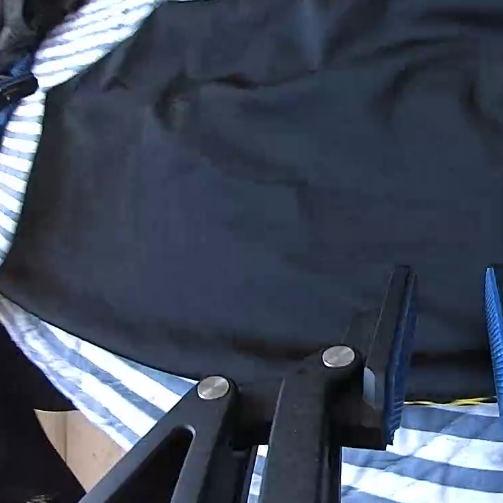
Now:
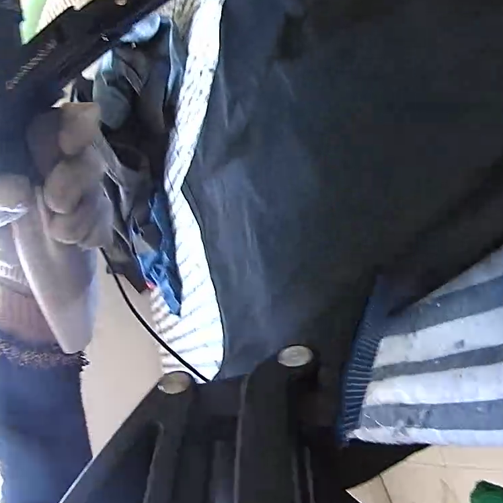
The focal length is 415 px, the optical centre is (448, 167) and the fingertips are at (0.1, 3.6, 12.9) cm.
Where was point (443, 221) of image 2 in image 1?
[162, 333]
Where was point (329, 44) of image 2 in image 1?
[180, 150]
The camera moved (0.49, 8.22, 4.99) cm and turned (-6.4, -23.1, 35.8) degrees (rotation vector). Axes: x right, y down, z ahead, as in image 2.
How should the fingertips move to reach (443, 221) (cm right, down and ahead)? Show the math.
Same point in image 1: (162, 333)
Lens distortion: too large to triangulate
Estimated depth ~ 13.8 cm
Right of the camera = (x - centre x) * depth / focal length = (443 - 448) * 13.8 / 415 = -0.2 cm
Down from the camera = (y - centre y) * depth / focal length = (221 - 167) * 13.8 / 415 = 1.8 cm
From the fingertips = (right, down, depth) - fingertips = (-0.2, 1.8, 13.8) - (0.1, 3.6, 12.9) = (-0.3, -1.8, 0.9) cm
If I closed now, would that point be between the fingertips? maybe
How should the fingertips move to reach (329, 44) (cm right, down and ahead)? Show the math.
Same point in image 1: (180, 150)
Lens distortion: too large to triangulate
Estimated depth ~ 17.9 cm
Right of the camera ~ -5.5 cm
Down from the camera ~ -5.6 cm
From the fingertips = (right, down, depth) - fingertips = (-5.5, -5.6, 17.9) - (0.1, 3.6, 12.9) = (-5.6, -9.2, 5.0) cm
If I closed now, would that point be between the fingertips? no
